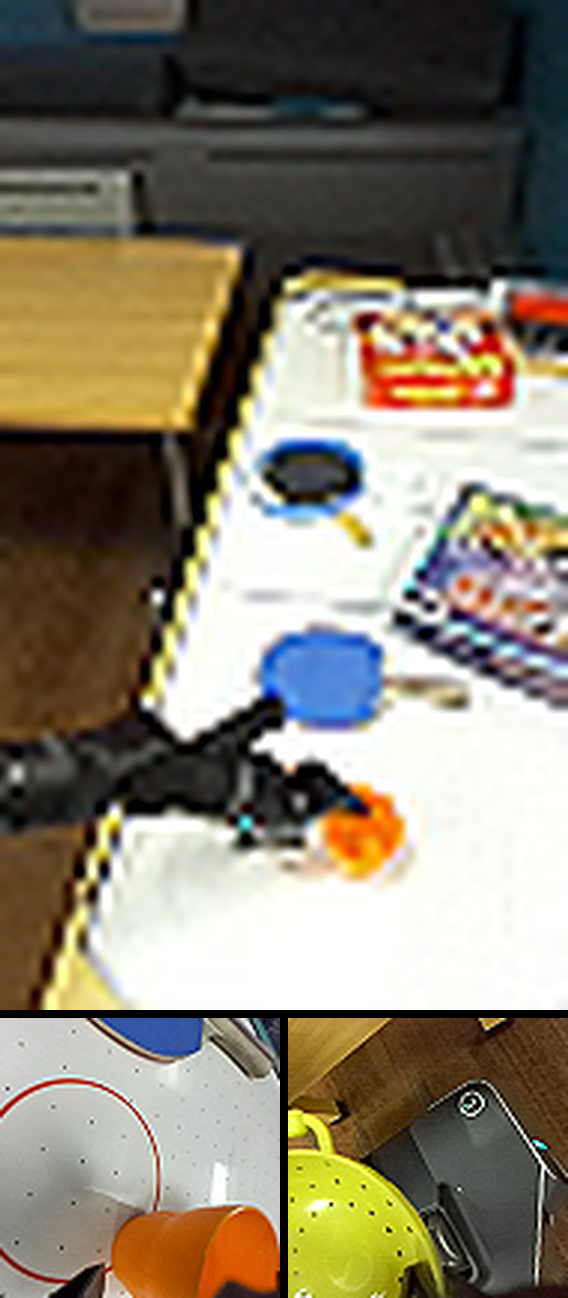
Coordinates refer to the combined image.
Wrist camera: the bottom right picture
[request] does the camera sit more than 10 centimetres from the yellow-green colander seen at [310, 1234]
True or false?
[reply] True.
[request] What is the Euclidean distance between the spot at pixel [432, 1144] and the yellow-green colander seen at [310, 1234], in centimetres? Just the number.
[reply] 54.0
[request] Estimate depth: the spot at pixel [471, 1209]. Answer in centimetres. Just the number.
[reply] 63.9
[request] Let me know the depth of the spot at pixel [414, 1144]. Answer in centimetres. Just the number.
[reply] 71.2
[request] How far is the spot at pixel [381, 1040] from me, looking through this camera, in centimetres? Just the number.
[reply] 103.6
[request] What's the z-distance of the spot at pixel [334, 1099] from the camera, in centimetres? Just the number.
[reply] 116.4
